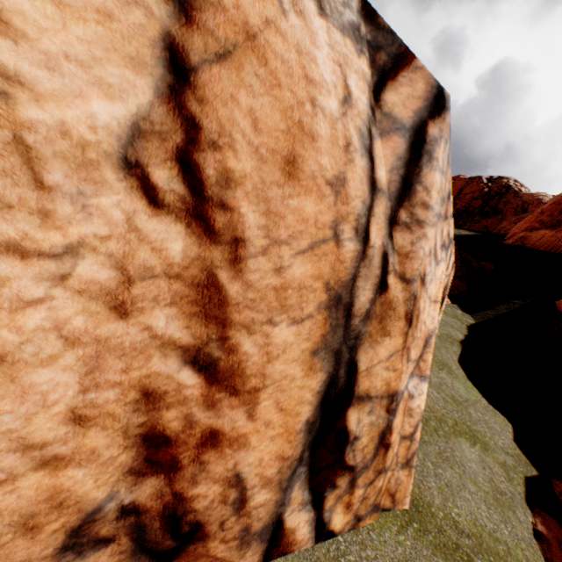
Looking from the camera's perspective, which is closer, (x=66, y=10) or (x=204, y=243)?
(x=66, y=10)

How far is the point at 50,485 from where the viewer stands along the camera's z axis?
91.4 inches

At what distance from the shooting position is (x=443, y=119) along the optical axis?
14.4 ft

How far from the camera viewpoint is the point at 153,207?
2.36 meters

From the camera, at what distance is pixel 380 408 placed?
4.70 meters

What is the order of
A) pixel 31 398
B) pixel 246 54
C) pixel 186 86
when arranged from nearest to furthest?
pixel 31 398 → pixel 186 86 → pixel 246 54

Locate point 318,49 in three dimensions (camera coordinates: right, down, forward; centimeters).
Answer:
(41, -256, 311)

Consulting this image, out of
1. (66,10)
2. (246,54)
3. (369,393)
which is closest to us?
(66,10)

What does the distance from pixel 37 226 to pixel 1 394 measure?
1.21m

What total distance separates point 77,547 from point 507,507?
921 centimetres

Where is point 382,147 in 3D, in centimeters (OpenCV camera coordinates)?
(145, -191, 403)

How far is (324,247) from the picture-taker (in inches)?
136

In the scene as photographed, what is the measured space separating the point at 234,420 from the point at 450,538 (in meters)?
5.72

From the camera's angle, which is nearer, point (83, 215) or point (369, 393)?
point (83, 215)

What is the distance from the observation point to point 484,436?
8.75 metres

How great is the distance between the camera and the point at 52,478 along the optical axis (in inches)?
91.2

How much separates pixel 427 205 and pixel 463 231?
39.1 m

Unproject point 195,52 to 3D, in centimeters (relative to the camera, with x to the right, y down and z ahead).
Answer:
(-70, -188, 231)

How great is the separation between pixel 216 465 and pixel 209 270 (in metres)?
2.31

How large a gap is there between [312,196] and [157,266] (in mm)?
1826

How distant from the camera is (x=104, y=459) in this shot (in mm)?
2559

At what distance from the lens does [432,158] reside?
440 centimetres

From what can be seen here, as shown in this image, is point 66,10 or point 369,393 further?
point 369,393
